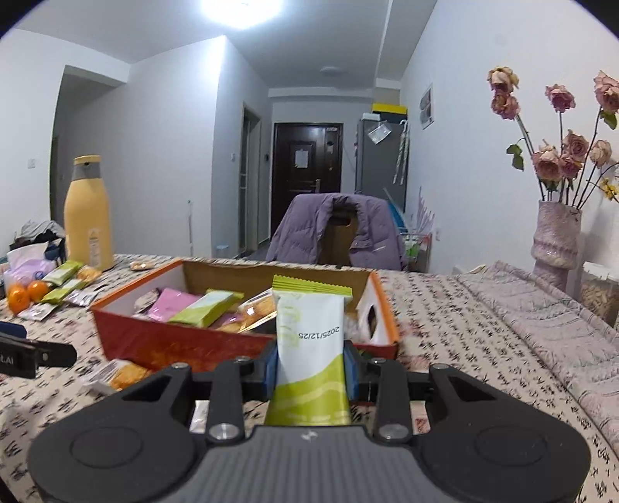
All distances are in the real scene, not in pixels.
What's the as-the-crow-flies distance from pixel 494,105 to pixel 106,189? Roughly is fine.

3.7m

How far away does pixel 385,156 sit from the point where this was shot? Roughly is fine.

2.8m

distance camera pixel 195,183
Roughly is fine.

2.6m

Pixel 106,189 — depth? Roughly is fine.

2.7m

